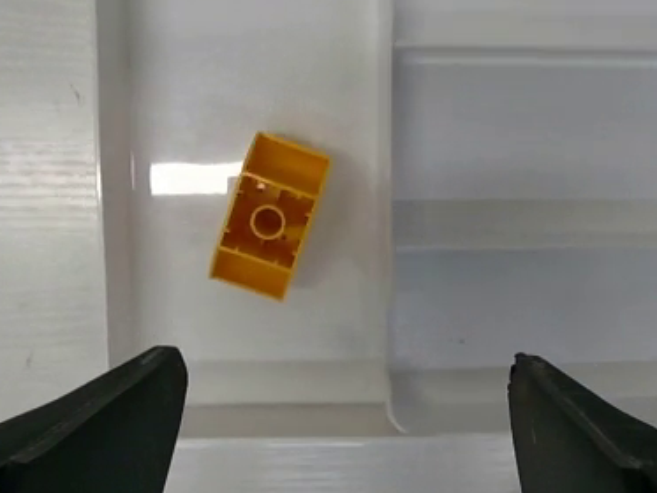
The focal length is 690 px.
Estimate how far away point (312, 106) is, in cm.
30.4
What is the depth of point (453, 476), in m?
0.344
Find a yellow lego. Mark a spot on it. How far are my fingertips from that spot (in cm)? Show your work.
Where the fingertips would meet: pixel (340, 365), depth ≈ 14.9 cm
Yellow lego: pixel (280, 185), depth ≈ 27.0 cm
Forward = object depth − fingertip depth = 27.0 − 14.9 = 12.1 cm
Right of the fingertips ≈ -2.8 cm
Down from the fingertips ≈ -5.6 cm
Distance = √(forward² + right² + down²) = √(12.1² + (-2.8)² + (-5.6)²) = 13.6 cm
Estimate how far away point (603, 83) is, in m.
0.312
